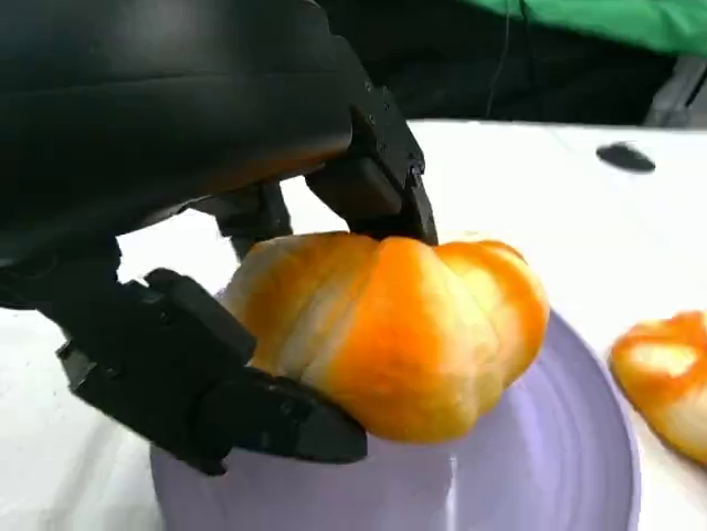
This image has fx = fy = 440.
Prompt: Give the depth of the plate located at x=552, y=465 relative to the camera.
Response: 18.5 cm

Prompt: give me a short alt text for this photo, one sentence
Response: a black robot gripper holds an orange and cream bread roll over a purple plate on a white table.

Prompt: How far does the spot at x=689, y=449 sit from the plate located at x=552, y=465?
Response: 6.4 cm

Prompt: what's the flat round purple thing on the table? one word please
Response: plate

Prompt: Length of the straight line joining the spot at x=481, y=425 and the spot at x=656, y=156?
Response: 41.4 cm

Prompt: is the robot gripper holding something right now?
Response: yes, it's gripping something puffy and golden-orange.

